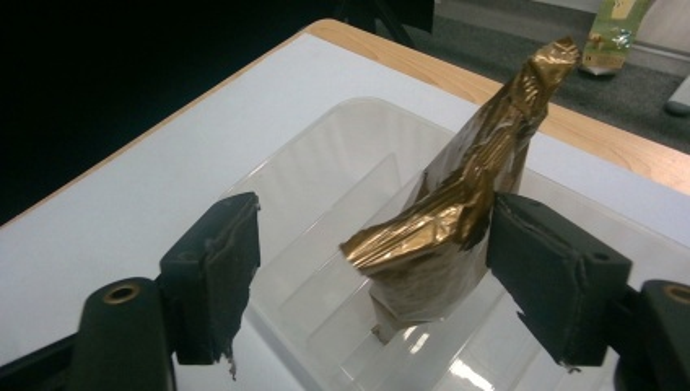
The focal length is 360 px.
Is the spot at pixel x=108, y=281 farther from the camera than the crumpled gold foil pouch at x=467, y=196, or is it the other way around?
The spot at pixel x=108, y=281
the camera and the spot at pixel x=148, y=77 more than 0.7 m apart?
No
